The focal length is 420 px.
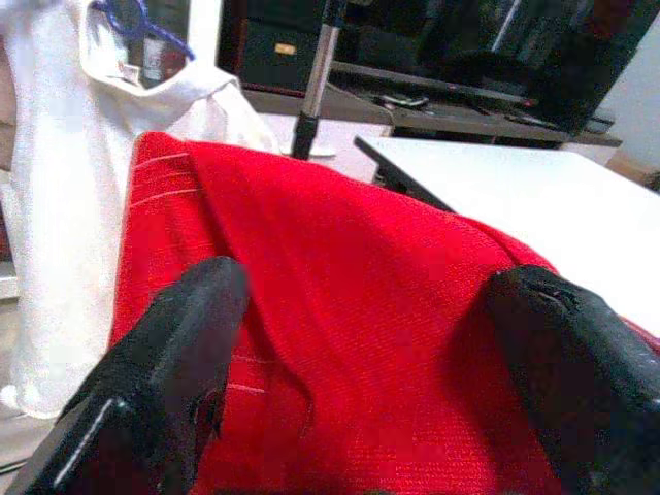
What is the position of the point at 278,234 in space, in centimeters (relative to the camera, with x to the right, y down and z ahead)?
(-1.4, -0.4, 10.9)

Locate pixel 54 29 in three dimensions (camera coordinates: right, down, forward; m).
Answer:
(-0.256, -0.205, 0.380)

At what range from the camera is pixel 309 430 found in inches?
4.01

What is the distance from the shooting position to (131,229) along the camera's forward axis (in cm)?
11.7

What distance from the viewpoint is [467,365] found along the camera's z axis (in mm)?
96

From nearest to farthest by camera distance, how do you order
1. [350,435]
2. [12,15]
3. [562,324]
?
[562,324]
[350,435]
[12,15]

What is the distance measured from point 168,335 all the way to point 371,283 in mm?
52

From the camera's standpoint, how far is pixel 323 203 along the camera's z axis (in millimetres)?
106

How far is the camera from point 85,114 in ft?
1.355

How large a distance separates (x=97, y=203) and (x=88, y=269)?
9.5 centimetres

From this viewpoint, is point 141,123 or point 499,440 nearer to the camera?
point 499,440

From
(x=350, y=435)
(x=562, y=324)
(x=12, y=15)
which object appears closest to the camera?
(x=562, y=324)

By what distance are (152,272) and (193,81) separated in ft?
1.010

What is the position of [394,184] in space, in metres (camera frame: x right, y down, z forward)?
(0.093, -0.100, 0.628)

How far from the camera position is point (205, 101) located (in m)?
0.386

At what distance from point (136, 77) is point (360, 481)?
16.37 inches

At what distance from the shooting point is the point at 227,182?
0.371ft

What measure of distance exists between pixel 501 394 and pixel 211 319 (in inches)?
2.51

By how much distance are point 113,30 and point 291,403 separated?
414mm

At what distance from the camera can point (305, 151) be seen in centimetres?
57.6

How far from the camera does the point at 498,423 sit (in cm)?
9.0

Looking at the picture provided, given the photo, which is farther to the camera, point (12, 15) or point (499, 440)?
point (12, 15)
